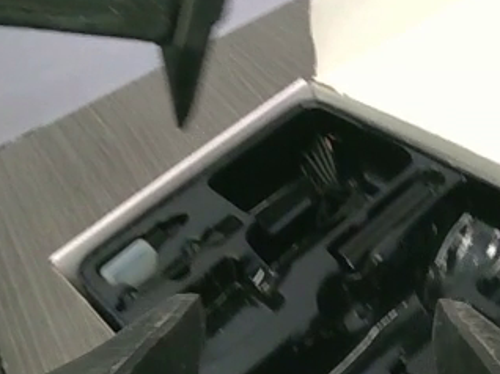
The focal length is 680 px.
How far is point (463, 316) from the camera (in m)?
0.131
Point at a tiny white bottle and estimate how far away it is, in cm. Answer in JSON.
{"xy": [126, 266], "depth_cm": 38.9}
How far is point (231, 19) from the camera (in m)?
0.729
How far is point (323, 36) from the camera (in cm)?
44.8
